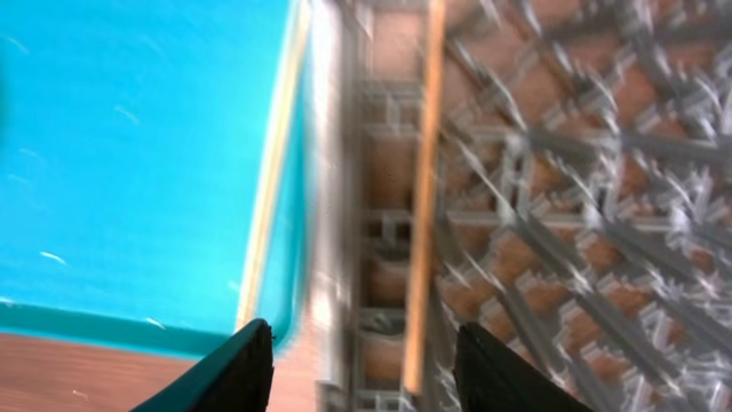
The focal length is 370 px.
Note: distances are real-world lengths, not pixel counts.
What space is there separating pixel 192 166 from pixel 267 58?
8.7 cm

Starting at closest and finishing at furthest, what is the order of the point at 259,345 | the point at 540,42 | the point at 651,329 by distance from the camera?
1. the point at 259,345
2. the point at 540,42
3. the point at 651,329

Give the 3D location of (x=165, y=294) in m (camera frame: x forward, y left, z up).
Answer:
(0.279, 0.149, -0.068)

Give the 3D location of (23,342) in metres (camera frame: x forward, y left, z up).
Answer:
(0.305, 0.281, -0.115)

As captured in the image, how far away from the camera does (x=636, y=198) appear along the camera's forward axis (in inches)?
8.83

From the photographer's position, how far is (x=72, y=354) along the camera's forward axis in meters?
0.30

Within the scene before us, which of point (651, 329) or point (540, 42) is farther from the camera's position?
point (651, 329)

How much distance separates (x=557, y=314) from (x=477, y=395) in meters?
0.21

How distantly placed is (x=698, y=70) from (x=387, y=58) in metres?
0.17

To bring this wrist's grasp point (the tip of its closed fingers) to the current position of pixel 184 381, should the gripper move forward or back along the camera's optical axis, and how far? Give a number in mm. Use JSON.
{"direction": "back", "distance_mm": 32}

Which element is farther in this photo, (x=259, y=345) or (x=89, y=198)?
(x=89, y=198)

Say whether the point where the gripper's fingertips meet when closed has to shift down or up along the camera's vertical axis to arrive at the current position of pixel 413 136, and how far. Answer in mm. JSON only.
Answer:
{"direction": "up", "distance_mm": 76}

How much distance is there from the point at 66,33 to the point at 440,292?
0.29 metres

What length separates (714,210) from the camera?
22.2 centimetres

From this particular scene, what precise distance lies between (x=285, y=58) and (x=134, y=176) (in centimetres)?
13.3

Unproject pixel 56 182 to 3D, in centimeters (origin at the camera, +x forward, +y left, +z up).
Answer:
(25.7, 21.4, 1.5)

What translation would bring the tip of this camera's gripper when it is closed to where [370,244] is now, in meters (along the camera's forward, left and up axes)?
(0.152, -0.005, 0.008)

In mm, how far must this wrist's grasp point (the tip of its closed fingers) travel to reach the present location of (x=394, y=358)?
195

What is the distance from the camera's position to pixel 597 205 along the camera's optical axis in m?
0.23

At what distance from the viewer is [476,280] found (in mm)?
251

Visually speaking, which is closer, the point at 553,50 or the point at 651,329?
the point at 553,50

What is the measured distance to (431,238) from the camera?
0.24 m

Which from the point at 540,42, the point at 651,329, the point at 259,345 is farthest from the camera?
the point at 651,329

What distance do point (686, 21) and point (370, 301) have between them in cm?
24.5

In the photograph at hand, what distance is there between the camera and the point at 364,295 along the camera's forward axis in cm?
25.9

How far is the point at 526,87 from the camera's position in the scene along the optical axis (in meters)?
0.21

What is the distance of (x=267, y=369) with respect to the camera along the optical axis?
9.3 cm
